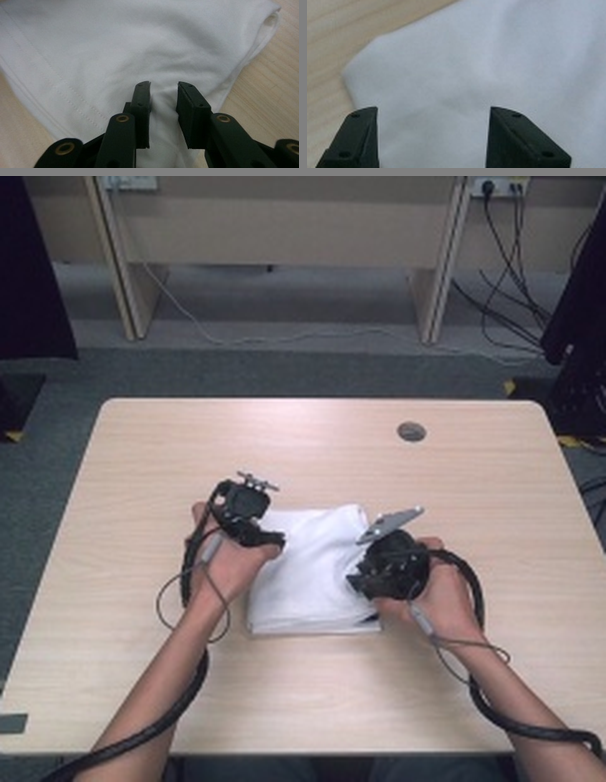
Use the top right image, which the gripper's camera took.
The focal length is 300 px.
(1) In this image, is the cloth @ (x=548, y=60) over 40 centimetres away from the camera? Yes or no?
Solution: No
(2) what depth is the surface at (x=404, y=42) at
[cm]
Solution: 16.5 centimetres
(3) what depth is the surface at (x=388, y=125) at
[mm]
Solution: 145 millimetres
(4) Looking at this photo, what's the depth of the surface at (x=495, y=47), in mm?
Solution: 170 millimetres
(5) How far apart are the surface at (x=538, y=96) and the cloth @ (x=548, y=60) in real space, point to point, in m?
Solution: 0.022 metres
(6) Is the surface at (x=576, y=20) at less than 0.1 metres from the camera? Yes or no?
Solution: No
